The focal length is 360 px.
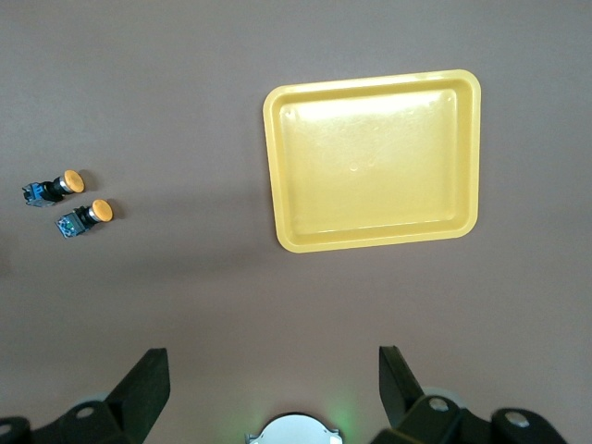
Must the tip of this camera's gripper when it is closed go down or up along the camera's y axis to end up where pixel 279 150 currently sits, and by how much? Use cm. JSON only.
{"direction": "up", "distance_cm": 17.6}

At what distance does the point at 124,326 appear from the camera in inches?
25.76

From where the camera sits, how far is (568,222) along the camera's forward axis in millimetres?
615

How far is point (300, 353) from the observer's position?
0.673m

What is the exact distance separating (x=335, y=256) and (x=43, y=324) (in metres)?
0.549

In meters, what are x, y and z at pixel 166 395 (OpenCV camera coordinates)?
(-0.055, 0.072, 0.148)

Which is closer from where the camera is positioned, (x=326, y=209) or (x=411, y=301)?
(x=326, y=209)

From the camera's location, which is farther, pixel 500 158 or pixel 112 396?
pixel 500 158

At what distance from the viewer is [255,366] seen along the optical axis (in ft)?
2.225

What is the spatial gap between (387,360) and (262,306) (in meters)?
0.529

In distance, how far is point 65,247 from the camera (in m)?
0.616

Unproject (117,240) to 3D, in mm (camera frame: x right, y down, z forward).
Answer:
(-313, 30, 614)

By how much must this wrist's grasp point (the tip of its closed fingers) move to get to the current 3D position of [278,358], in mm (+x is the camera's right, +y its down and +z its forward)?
(-26, 195, 511)

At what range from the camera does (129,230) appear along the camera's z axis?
0.610 m

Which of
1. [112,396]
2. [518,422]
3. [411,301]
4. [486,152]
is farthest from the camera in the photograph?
[411,301]

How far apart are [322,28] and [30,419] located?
35.38 inches

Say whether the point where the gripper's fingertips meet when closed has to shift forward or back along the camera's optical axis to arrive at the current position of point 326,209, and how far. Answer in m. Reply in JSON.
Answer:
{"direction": "forward", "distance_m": 0.442}

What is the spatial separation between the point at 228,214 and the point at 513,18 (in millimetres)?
536

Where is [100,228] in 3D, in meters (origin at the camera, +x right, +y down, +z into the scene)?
(-0.339, 0.009, 0.609)

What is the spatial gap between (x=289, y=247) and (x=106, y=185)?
0.321 m

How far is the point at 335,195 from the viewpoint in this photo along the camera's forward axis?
0.600 metres

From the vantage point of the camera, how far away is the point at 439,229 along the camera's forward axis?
0.597 metres

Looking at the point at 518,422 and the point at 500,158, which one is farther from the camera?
the point at 500,158

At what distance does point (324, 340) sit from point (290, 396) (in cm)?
13.8

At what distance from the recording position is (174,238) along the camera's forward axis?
61.4 cm

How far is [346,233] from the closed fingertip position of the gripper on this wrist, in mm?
456

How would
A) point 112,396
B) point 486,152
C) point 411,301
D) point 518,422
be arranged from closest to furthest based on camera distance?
point 518,422 → point 112,396 → point 486,152 → point 411,301
